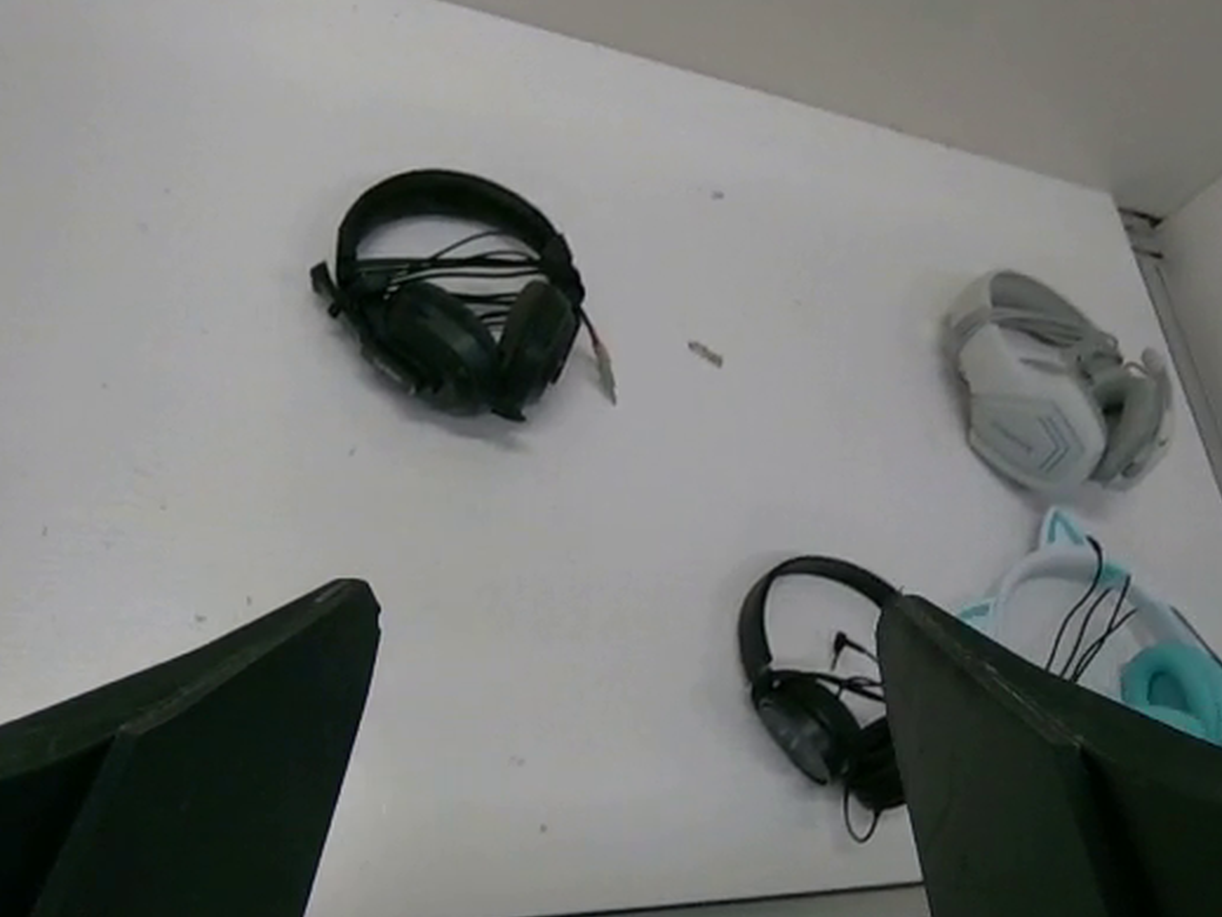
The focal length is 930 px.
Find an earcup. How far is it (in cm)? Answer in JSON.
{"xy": [536, 335], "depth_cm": 56.8}
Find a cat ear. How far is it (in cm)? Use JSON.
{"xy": [1061, 527], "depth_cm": 77.4}
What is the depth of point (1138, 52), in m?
0.858
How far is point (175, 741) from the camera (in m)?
0.089
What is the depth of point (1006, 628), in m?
0.715
